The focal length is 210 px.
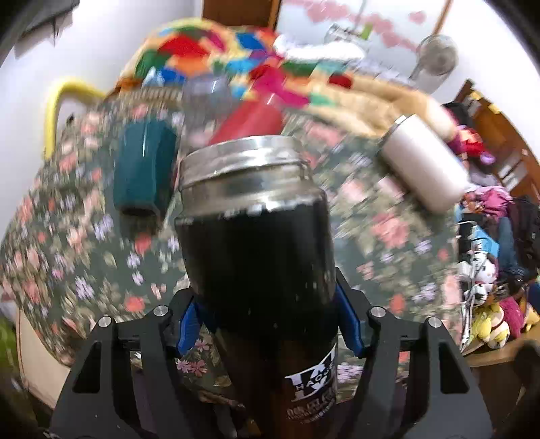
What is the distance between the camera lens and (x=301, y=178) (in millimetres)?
75

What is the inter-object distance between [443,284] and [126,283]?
0.384 metres

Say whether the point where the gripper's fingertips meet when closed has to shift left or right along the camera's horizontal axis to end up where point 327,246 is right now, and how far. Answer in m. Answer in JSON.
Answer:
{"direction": "right", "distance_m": 0.022}

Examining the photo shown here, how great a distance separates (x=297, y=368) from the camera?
0.236 ft

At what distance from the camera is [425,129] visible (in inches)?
8.55

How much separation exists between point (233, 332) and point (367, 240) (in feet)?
0.633

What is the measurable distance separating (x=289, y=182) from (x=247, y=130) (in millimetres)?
145

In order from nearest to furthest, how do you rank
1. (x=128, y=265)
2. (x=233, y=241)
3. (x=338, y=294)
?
(x=233, y=241), (x=338, y=294), (x=128, y=265)

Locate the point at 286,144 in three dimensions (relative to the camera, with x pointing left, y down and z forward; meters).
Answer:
(-0.006, -0.027, 0.073)

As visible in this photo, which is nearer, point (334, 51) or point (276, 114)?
point (276, 114)

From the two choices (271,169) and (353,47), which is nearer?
(271,169)

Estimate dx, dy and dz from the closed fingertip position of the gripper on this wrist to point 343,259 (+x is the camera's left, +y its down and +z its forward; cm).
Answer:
(-7.6, 0.8, 7.2)

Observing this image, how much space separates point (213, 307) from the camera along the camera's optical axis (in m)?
0.073

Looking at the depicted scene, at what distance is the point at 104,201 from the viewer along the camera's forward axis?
195mm

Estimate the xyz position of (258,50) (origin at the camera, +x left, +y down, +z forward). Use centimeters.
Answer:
(4.9, -70.1, 66.4)

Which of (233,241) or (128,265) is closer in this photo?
(233,241)

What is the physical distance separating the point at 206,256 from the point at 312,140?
255 mm

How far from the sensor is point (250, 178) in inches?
2.65

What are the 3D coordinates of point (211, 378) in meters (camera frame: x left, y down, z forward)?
(0.051, 0.140, 0.136)

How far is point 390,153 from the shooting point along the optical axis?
247 millimetres

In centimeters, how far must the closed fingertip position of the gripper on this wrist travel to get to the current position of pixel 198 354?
10.3

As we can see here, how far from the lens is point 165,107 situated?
40.2 cm

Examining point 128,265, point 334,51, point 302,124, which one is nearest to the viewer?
point 128,265

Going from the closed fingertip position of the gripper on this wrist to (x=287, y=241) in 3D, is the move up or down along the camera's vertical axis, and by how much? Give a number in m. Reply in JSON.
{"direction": "up", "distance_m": 0.027}

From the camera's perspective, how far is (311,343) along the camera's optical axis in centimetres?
7.2

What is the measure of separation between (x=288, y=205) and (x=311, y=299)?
0.036 meters

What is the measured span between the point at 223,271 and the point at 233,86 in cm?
57.0
